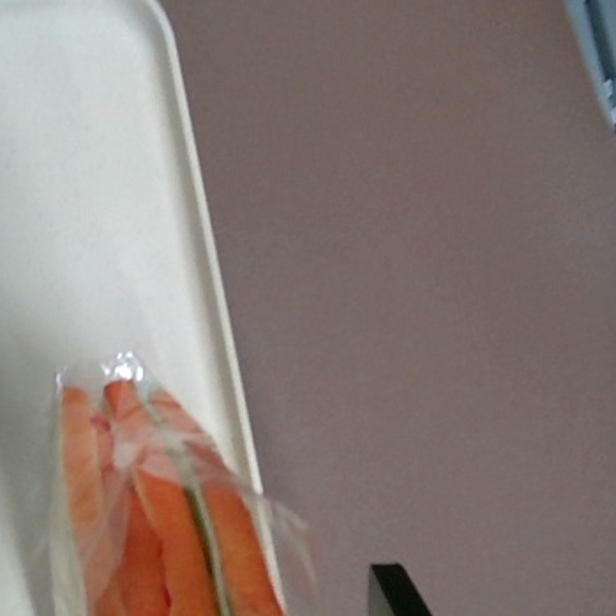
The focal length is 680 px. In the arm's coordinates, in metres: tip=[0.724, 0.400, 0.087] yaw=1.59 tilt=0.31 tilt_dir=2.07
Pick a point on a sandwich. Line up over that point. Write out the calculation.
Sandwich: at (168, 578)
Going straight down, the gripper lands at: (175, 571)
Offset right in the picture ~ -0.003 m
Offset up in the picture ~ 0.000 m
Picture right, in the arm's axes = (cos(yaw), sin(yaw)) = (cos(1.59), sin(1.59)) = (-0.019, 1.000)
Picture up, in the arm's axes = (-sin(yaw), cos(yaw)) = (-1.000, -0.019)
Move = offset right * picture right + offset up * picture up = -0.003 * (-0.019, 1.000) + 0.000 * (-1.000, -0.019) = (0.000, -0.003) m
Goal = tip + move = (0.724, 0.400) + (0.000, -0.003) = (0.724, 0.397) m
Length of the move = sqrt(0.000**2 + (-0.003)**2) = 0.003 m
Lined up before moving (within 0.02 m)? 0.003 < 0.02, so yes
